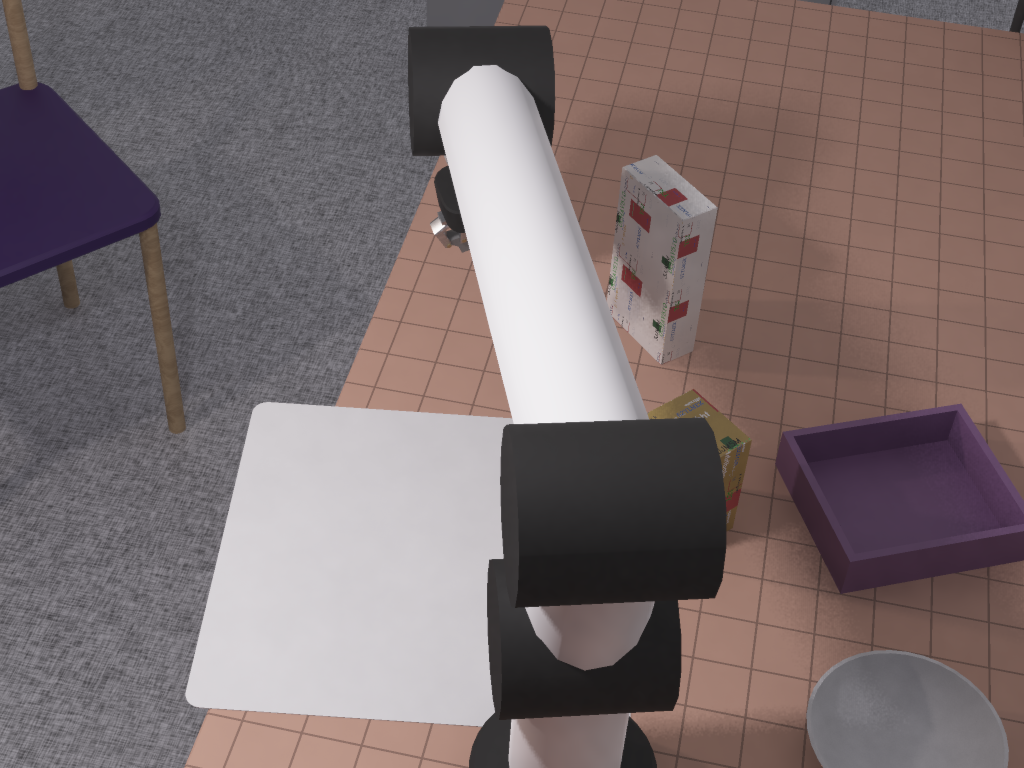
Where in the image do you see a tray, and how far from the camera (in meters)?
(902, 497), 1.398 meters

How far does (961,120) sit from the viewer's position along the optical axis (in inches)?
72.25

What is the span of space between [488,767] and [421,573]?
0.22 m

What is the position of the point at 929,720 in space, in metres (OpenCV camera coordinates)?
(0.326, 0.263, 1.225)

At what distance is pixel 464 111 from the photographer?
1215 mm

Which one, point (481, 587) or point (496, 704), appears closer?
point (496, 704)

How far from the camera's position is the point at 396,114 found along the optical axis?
327.6cm

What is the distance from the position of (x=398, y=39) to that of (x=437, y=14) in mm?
305

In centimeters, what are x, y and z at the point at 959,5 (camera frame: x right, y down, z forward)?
(105.5, -89.2, 369.9)

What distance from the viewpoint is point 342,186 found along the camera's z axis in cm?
309.1

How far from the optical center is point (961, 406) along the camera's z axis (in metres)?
1.43

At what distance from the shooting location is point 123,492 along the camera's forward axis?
2.49 metres

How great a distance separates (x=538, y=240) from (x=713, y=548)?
287 mm

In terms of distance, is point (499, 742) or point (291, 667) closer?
point (499, 742)

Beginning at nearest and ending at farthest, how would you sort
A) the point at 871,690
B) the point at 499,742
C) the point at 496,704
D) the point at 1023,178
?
the point at 496,704 < the point at 499,742 < the point at 871,690 < the point at 1023,178

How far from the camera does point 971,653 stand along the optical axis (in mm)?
1281

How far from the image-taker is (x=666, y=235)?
142.0 cm

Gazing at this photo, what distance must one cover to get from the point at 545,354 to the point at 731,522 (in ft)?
1.48
